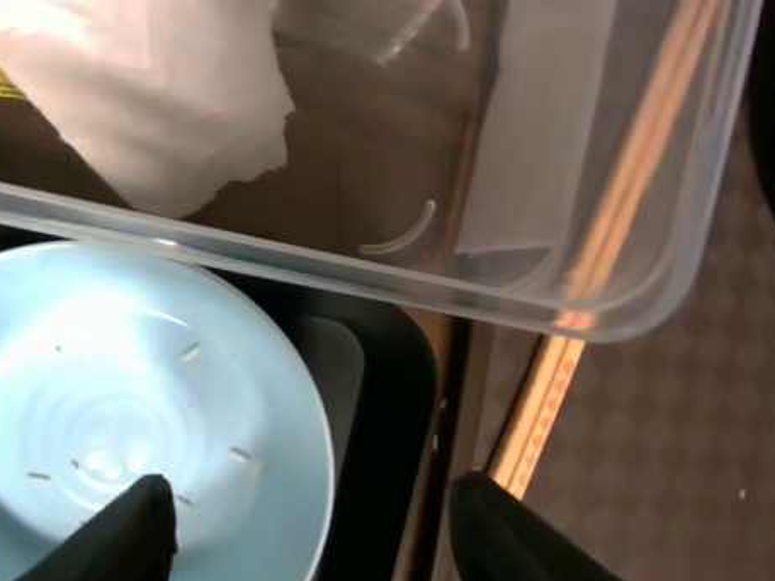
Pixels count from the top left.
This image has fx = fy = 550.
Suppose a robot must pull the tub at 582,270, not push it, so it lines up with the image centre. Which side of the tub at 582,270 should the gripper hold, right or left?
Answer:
left
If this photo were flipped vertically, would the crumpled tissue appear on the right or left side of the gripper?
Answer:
left
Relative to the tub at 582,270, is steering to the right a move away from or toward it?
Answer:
toward
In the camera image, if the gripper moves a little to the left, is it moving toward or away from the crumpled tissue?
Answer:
toward
